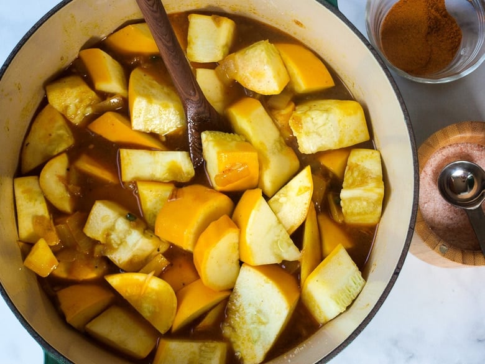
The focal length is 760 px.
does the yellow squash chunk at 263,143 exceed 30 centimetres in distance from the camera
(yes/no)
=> Yes
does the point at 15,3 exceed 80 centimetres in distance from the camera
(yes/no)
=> No
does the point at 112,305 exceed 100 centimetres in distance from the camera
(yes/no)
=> No
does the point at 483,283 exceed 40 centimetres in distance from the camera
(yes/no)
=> Yes
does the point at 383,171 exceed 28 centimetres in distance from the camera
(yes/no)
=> Yes
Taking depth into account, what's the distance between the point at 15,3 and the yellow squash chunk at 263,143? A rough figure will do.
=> About 20 centimetres
